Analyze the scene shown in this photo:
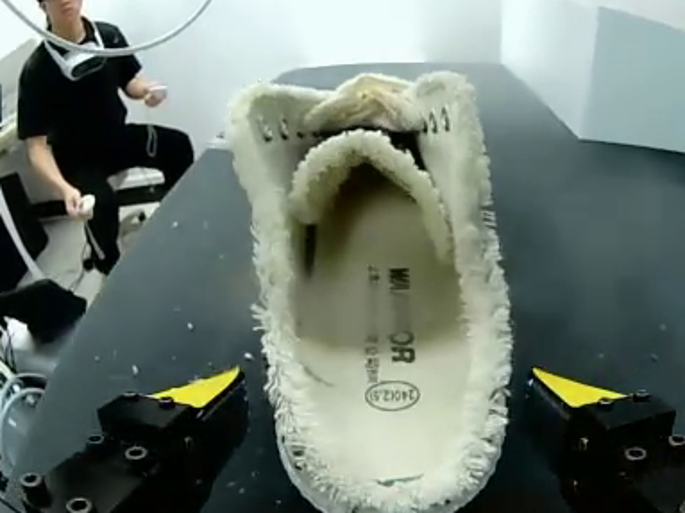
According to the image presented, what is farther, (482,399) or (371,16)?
(371,16)

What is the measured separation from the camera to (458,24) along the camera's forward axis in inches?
46.67

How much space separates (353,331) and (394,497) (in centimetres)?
6.6

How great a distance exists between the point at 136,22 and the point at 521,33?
60.76 inches

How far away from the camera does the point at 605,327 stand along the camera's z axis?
14.8 cm

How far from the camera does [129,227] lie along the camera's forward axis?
1.64 m

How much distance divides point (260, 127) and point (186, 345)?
109 mm

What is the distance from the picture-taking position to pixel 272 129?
13.9 cm

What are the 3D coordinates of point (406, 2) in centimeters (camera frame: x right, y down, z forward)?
(21.0, -94.1, 115.9)

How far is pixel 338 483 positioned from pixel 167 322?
0.14 m

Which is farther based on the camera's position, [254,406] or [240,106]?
[254,406]

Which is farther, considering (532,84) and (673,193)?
(532,84)

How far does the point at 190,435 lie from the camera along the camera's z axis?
0.261 ft

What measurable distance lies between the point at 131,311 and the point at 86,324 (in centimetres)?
3.5

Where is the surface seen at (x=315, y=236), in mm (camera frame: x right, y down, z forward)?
(-11, -8, 156)

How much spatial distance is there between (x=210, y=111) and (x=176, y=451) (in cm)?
171.5

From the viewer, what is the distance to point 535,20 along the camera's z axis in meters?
0.39

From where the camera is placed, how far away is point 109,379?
6.16 inches

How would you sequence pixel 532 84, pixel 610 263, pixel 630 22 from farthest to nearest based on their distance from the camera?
pixel 532 84
pixel 630 22
pixel 610 263

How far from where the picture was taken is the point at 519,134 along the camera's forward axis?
1.059 ft

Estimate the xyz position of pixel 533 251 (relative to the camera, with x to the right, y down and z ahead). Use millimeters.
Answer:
(109, -3, 197)

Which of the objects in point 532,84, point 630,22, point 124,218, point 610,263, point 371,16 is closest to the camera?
point 610,263

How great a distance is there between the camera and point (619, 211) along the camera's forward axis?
0.711 ft
